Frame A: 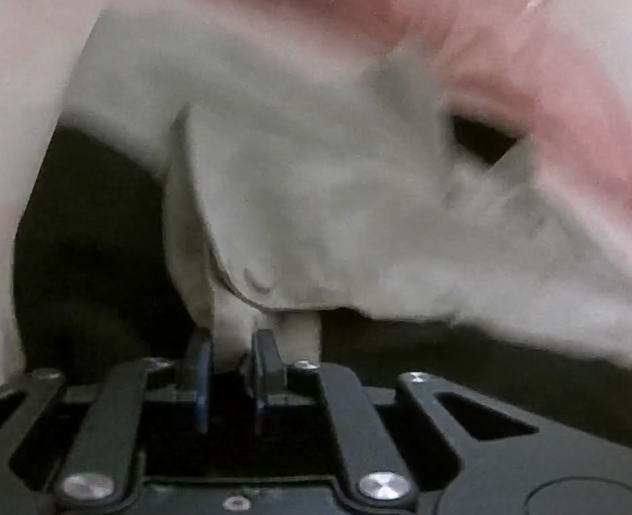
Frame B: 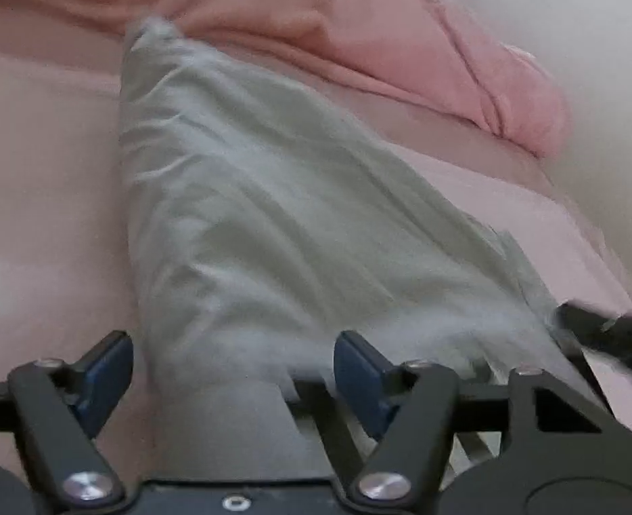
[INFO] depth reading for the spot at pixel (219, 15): 16.7 inches
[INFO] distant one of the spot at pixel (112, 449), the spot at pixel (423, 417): the spot at pixel (112, 449)
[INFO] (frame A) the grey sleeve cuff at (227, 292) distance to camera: 6.2 inches
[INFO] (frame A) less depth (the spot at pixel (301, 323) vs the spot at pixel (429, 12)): the spot at pixel (301, 323)
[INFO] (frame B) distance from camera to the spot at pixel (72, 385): 3.7 inches
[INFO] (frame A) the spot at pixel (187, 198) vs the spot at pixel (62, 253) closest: the spot at pixel (62, 253)
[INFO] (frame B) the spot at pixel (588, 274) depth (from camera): 21.9 inches
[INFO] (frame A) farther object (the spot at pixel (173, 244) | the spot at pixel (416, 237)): the spot at pixel (416, 237)
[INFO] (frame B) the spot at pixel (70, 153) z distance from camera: 9.1 inches
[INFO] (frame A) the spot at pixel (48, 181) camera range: 6.5 inches
